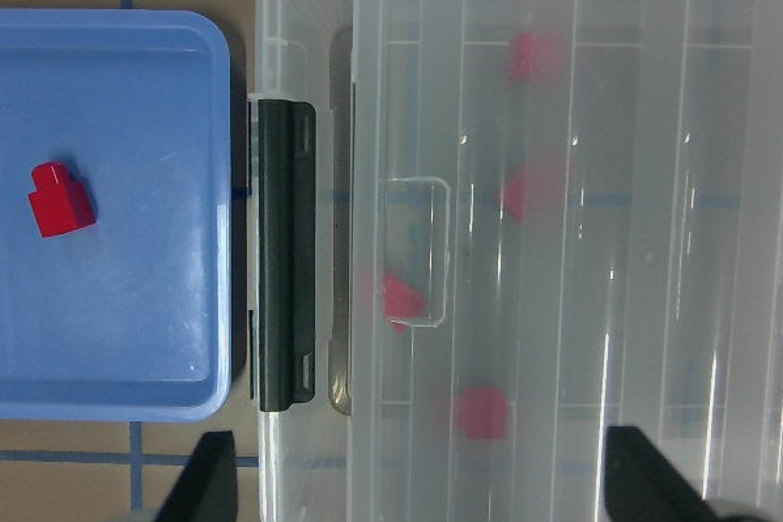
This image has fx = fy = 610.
To line up with the red block near (62, 208), the gripper must shift left.
Seen from the hand camera, aiming at the red block near (62, 208) calls for a shift up.
Depth-wise, along the approach, the red block near (62, 208) lies in front of the fingers by 33.0 cm.
